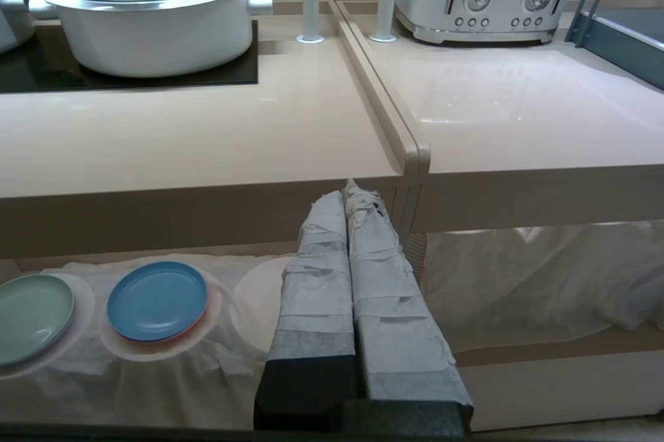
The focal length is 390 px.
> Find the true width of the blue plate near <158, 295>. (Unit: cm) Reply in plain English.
The blue plate near <158, 295> is approximately 19.3 cm in width.
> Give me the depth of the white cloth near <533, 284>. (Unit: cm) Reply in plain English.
The estimated depth of the white cloth near <533, 284> from the camera is 78.6 cm.
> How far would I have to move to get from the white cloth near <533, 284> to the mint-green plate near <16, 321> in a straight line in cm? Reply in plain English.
Measured point to point, the white cloth near <533, 284> and the mint-green plate near <16, 321> are 103.8 cm apart.
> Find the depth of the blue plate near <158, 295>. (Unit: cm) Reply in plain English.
Seen from the camera, the blue plate near <158, 295> lies at a depth of 82.7 cm.
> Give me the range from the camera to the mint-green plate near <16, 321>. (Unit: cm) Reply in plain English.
The picture puts the mint-green plate near <16, 321> at a depth of 77.9 cm.
